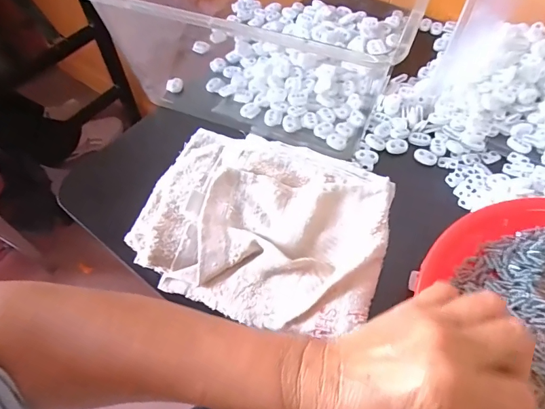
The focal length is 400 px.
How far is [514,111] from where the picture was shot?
418 mm

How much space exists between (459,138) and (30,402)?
0.424 metres

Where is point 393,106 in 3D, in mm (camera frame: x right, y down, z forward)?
(132, -106, 433)

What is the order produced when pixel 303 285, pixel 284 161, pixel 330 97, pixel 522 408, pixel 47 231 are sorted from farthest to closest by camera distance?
1. pixel 47 231
2. pixel 330 97
3. pixel 284 161
4. pixel 303 285
5. pixel 522 408

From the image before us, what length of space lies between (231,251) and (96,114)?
1.065 m

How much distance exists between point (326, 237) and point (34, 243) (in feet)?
3.650

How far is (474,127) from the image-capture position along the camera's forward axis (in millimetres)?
404

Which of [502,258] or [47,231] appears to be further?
[47,231]

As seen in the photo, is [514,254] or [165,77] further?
[165,77]

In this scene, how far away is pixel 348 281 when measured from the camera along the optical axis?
12.33 inches

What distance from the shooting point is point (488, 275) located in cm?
32.7

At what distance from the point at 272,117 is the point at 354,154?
3.97 inches

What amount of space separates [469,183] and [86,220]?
370 millimetres

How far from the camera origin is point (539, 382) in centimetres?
28.3

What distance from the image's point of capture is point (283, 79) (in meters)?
0.457

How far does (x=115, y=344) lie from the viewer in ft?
0.785

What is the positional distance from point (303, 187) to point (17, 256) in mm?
1114

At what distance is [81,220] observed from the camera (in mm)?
380

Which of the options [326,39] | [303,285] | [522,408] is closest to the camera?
[522,408]

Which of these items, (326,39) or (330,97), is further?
(326,39)

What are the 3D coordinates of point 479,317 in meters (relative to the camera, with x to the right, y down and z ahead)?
(0.120, 0.065, 0.234)

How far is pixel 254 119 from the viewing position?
0.440m

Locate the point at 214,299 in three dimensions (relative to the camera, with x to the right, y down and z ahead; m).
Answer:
(-0.047, 0.077, 0.324)
